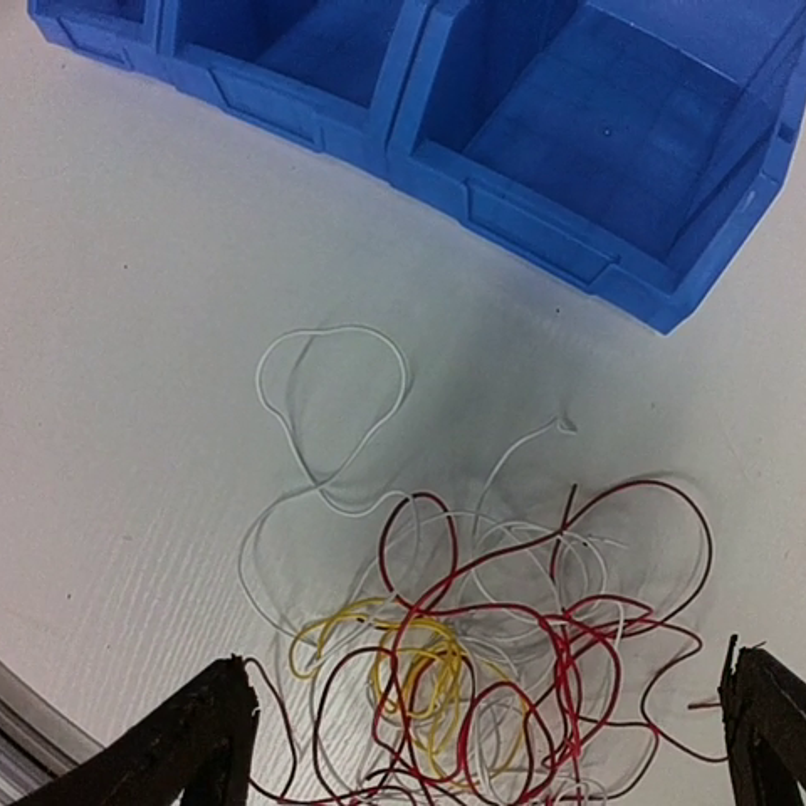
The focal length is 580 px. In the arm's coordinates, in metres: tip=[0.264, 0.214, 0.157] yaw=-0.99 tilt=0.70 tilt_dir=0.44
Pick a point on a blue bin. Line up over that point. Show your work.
Blue bin: at (612, 138)
Spot straight below the gripper: (447, 601)
Offset right in the picture ≈ 0.096 m
Offset up in the picture ≈ 0.252 m
Picture right, in the arm's axes = (cos(yaw), sin(yaw)) = (cos(-0.99), sin(-0.99)) = (0.549, -0.836)
Picture up, in the arm's axes = (-sin(yaw), cos(yaw)) = (0.836, 0.549)
Move = offset right · picture right + offset up · picture up = 0.096 · (0.549, -0.836) + 0.252 · (0.836, 0.549) = (0.263, 0.058) m
New position = tip + move = (0.264, 0.214) + (0.263, 0.058) = (0.527, 0.272) m
Length of the move = √(0.263² + 0.058²) = 0.269 m
Lined up already (within 0.02 m)? 0.269 ≥ 0.02, so no
